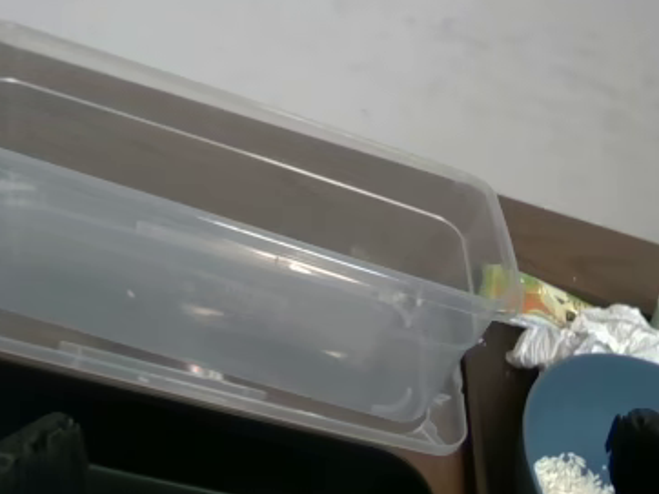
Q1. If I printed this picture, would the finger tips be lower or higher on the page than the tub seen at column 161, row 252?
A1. Lower

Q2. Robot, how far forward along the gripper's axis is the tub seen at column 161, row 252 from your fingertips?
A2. Approximately 6.4 inches

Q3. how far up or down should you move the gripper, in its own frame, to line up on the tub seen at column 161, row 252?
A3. 2.0 inches down

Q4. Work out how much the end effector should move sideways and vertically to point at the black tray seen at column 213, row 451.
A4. 2.2 inches left; 4.7 inches down

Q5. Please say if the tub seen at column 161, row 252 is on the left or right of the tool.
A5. Left

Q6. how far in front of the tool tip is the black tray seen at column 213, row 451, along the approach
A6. Approximately 4.4 inches

